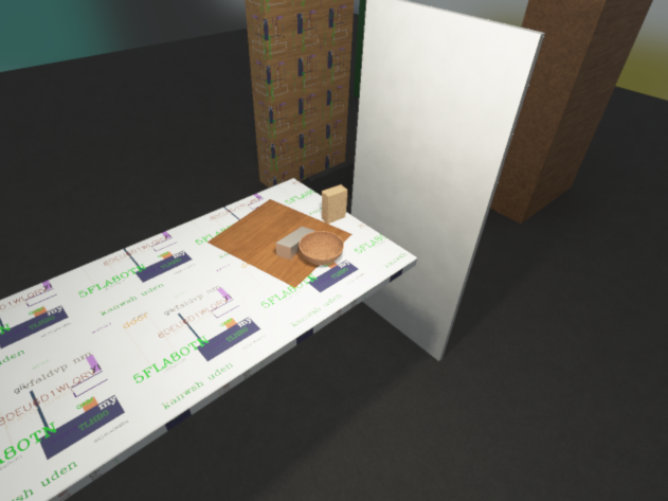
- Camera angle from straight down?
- 50°
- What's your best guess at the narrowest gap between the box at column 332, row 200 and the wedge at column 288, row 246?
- 5 centimetres
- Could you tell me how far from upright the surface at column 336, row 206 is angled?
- 0°
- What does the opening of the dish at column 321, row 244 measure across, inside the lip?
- 11 centimetres
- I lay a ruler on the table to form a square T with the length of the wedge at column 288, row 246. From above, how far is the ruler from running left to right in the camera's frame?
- 23°
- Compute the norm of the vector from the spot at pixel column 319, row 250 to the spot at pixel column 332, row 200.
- 16 centimetres
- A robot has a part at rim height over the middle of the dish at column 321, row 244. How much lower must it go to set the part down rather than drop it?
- 4 centimetres
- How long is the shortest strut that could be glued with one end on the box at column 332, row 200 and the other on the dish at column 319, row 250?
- 8 centimetres
